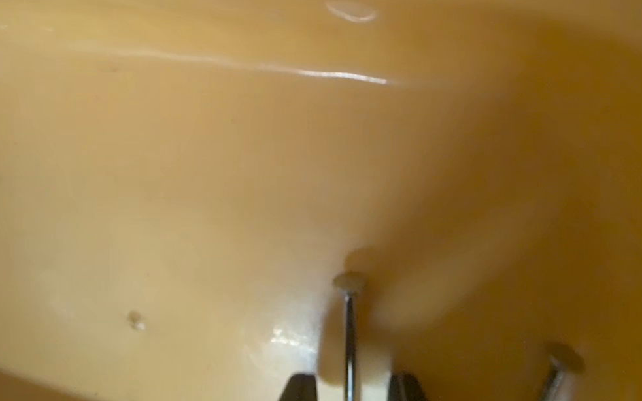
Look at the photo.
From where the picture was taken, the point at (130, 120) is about 10.3 cm away.
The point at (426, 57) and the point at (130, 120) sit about 6.8 cm from each other.
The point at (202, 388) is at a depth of 12.1 cm.
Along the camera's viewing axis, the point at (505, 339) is 8.9 cm out.
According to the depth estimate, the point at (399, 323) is 9.6 cm from the camera.
